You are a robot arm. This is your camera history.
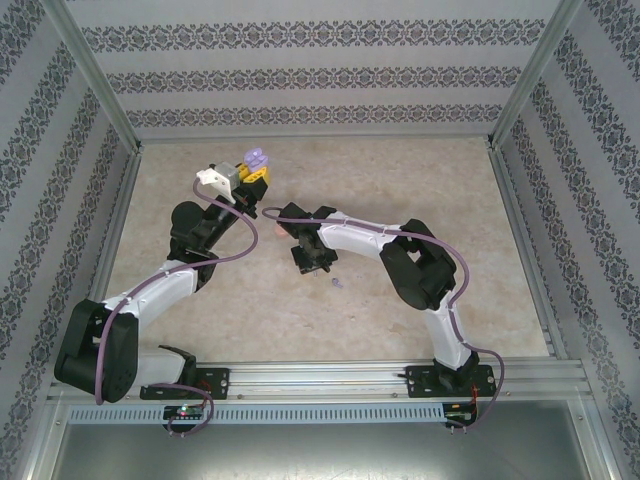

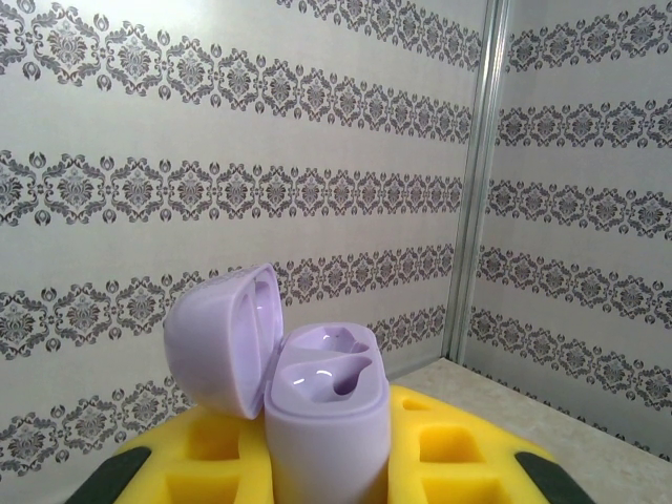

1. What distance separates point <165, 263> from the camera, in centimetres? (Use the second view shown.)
Looks like 49 cm.
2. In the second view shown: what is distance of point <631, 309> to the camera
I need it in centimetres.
Depth: 66 cm.
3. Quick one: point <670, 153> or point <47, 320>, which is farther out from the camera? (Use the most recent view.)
Looks like point <670, 153>.
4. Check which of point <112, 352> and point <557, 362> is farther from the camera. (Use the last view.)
Point <557, 362> is the more distant one.
